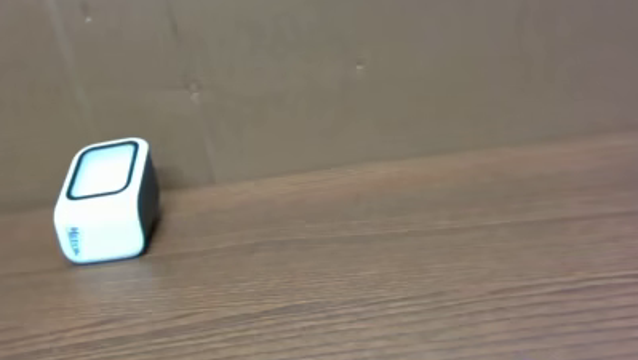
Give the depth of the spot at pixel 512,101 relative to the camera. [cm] I'd say 60.6 centimeters.
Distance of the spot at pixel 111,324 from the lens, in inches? I'd estimate 16.2 inches.
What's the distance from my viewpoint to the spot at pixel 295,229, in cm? Approximately 51.4 centimeters.
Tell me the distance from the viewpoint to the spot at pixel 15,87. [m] Maybe 0.607 meters.
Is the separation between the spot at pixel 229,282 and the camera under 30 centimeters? nope
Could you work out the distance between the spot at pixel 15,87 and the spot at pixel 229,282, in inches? I get 15.7 inches.
